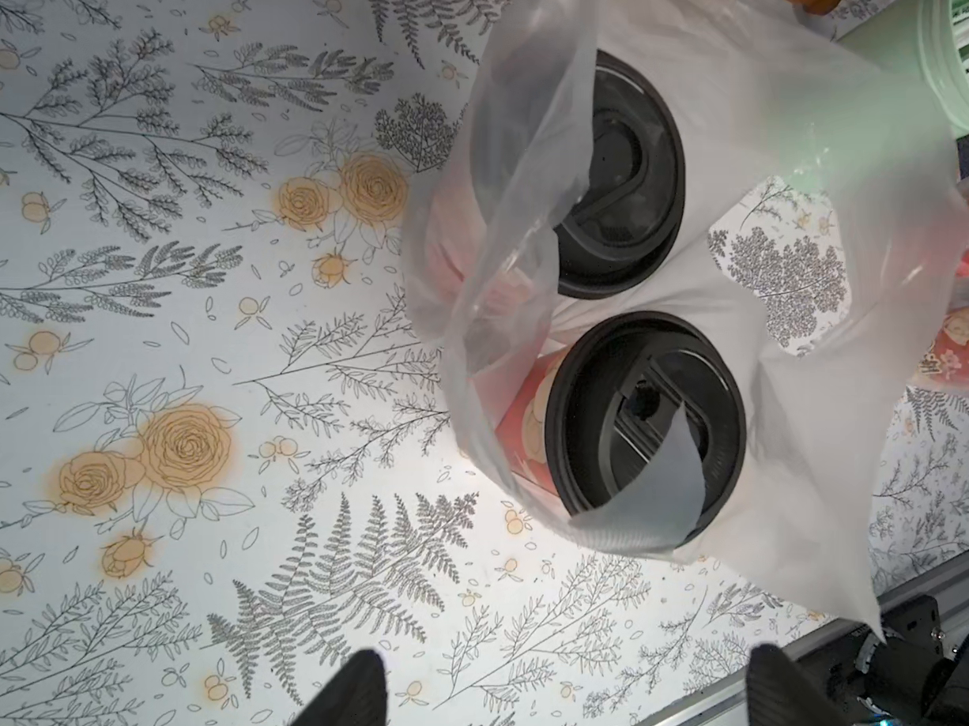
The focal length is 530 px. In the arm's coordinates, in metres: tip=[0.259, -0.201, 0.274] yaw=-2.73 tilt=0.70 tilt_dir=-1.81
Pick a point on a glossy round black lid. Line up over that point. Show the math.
Glossy round black lid: pixel (617, 235)
Spot straight below the gripper: (369, 487)
Offset right in the image ≈ 0.060 m
Offset up in the image ≈ 0.103 m
Image right, in the arm's axes = (cos(yaw), sin(yaw)) = (cos(-2.73), sin(-2.73)) = (-0.916, -0.400)
Image up, in the arm's axes = (-sin(yaw), cos(yaw)) = (0.400, -0.916)
Move = offset right × image right + offset up × image up = 0.060 × (-0.916, -0.400) + 0.103 × (0.400, -0.916) = (-0.014, -0.118) m
New position = tip + move = (0.259, -0.201) + (-0.014, -0.118) = (0.245, -0.319) m
Distance to move = √((-0.014)² + (-0.118)²) = 0.119 m
Lined up before moving (within 0.02 m)? 0.119 ≥ 0.02, so no
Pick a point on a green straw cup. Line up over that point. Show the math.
Green straw cup: pixel (902, 40)
Spot straight below the gripper: (369, 487)
Offset right in the image ≈ 0.318 m
Offset up in the image ≈ 0.275 m
Image right, in the arm's axes = (cos(yaw), sin(yaw)) = (cos(-2.73), sin(-2.73)) = (-0.916, -0.400)
Image up, in the arm's axes = (-sin(yaw), cos(yaw)) = (0.400, -0.916)
Move = offset right × image right + offset up × image up = 0.318 × (-0.916, -0.400) + 0.275 × (0.400, -0.916) = (-0.181, -0.379) m
New position = tip + move = (0.259, -0.201) + (-0.181, -0.379) = (0.078, -0.580) m
Distance to move = √((-0.181)² + (-0.379)²) = 0.420 m
Lined up before moving (within 0.02 m)? 0.420 ≥ 0.02, so no
